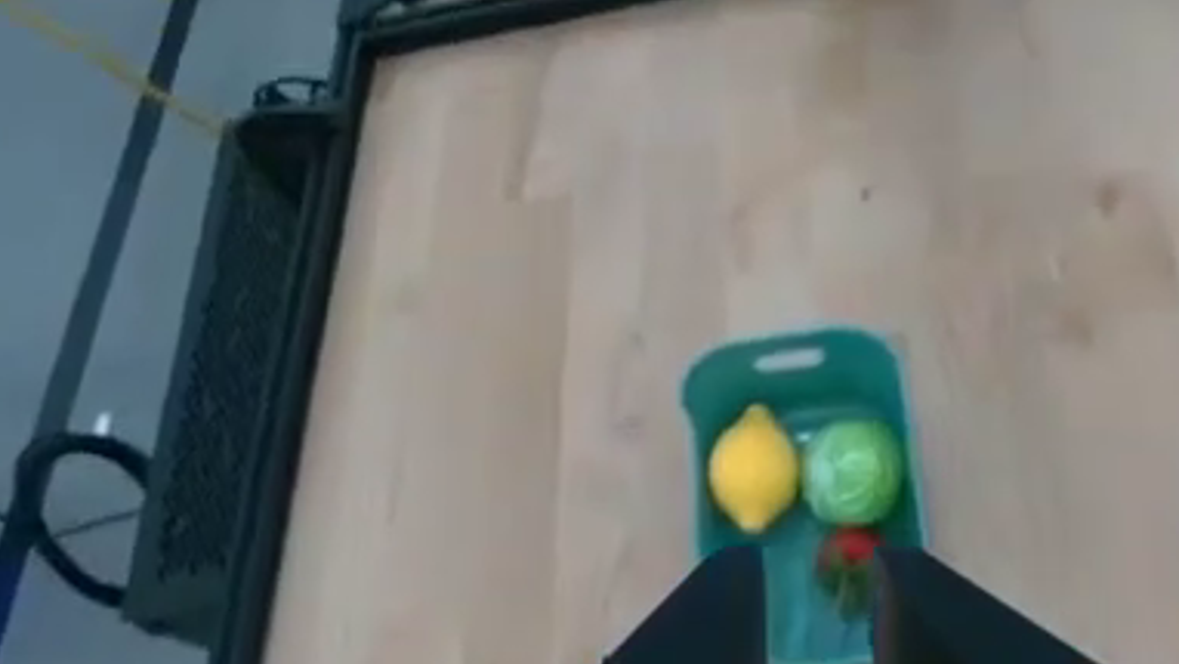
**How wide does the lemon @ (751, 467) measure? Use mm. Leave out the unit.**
45

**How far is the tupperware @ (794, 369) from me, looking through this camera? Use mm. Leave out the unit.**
480

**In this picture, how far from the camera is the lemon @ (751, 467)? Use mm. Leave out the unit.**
454

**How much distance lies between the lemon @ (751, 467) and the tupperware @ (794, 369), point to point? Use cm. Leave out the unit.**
5.7

